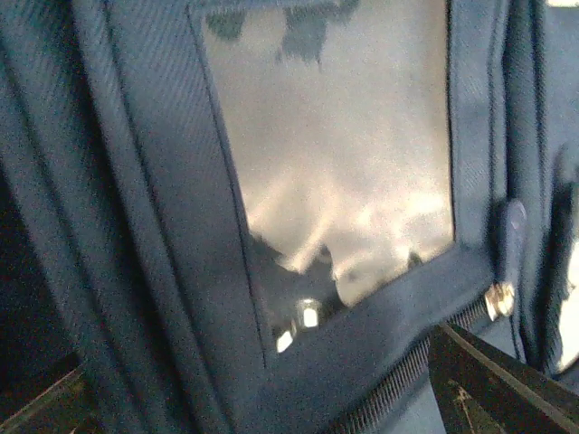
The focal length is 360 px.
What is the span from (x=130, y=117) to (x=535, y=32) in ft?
0.50

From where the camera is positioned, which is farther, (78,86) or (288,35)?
(288,35)

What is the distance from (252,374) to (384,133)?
0.09 m

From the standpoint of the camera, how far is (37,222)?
0.221 feet

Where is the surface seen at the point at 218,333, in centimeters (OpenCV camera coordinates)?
(-1.7, 2.9, 8.9)

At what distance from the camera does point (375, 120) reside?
122 millimetres

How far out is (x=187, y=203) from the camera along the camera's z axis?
8.3 cm

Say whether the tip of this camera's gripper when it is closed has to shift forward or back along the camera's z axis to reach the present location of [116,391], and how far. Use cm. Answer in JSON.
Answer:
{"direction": "back", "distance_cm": 2.1}

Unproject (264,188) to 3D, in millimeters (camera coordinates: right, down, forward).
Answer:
(-6, -9, 103)

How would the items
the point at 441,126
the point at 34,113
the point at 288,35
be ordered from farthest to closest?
1. the point at 441,126
2. the point at 288,35
3. the point at 34,113

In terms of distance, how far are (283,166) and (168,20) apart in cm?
4.8

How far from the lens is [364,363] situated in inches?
4.53

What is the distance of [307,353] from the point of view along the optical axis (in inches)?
4.24

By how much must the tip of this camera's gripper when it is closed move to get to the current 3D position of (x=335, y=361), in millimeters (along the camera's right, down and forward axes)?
(15, 11, 16)

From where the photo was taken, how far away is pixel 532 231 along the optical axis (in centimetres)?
14.6

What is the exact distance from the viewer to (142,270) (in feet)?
0.26

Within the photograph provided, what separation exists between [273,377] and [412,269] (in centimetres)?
6.3

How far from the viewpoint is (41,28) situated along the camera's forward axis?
0.07 metres

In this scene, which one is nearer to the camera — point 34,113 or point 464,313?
point 34,113

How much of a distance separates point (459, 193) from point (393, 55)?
0.186 feet

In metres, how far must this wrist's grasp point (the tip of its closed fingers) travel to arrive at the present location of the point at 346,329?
0.03

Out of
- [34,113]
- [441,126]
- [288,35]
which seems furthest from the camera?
[441,126]

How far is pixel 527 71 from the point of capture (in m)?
0.14

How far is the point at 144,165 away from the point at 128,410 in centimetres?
5.3

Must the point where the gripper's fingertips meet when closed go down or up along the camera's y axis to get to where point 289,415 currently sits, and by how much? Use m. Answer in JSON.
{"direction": "down", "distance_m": 0.022}

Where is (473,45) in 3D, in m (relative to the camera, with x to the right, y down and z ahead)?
(0.070, -0.064, 0.130)

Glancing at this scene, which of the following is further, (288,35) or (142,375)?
(288,35)
